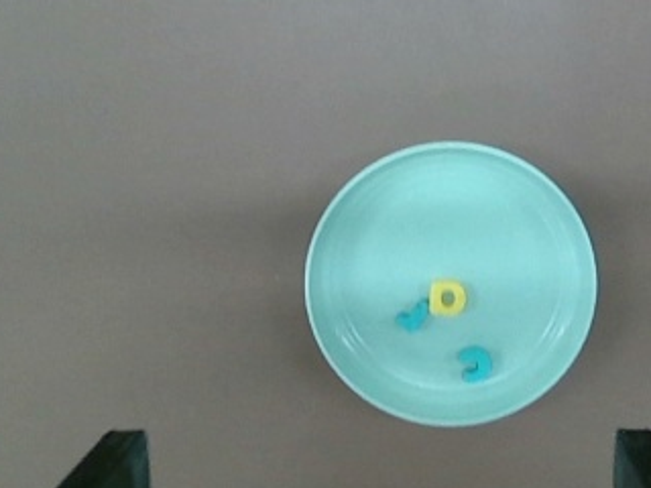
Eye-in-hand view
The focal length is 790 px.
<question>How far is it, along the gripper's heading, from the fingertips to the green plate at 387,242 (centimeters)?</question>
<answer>38.5 cm along the approach axis.</answer>
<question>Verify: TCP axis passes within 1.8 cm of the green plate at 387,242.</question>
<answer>No.</answer>
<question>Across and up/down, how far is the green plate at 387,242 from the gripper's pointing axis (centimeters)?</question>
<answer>Move the gripper 2.2 cm to the left and 3.7 cm down.</answer>
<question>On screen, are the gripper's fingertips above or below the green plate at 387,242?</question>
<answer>The gripper's fingertips appear below the green plate at 387,242 in the shot.</answer>
